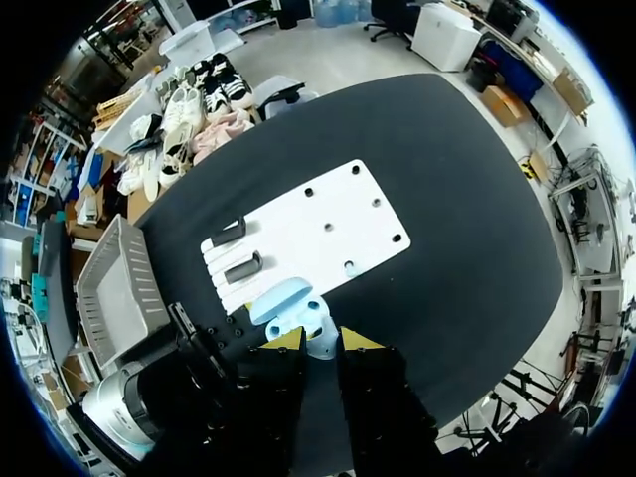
closer to camera (the point at 250,288 vs the case @ 290,311): case @ 290,311
the point at 207,164–the case @ 290,311 distance (millimetres): 352
depth to the point at 274,320 (millimetres): 140
the point at 416,138 depth estimate (millimetres): 320
lens-to-point at 315,270 distance (millimetres): 295
distance from camera to the point at 207,164 (millimetres): 340
